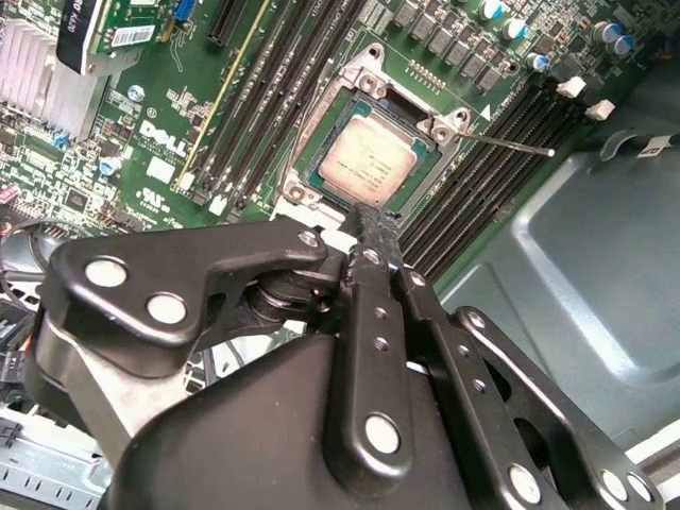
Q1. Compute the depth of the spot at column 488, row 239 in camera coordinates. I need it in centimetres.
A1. It's about 25.5cm away.

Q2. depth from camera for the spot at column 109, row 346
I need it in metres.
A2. Somewhere near 0.066m.

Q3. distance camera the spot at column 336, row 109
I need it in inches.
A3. Around 8.6in.

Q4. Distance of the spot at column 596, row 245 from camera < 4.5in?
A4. Nope

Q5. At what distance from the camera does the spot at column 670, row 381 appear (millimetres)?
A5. The spot at column 670, row 381 sits about 132mm away.

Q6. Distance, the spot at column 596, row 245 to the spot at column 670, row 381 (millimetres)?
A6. I get 75mm.

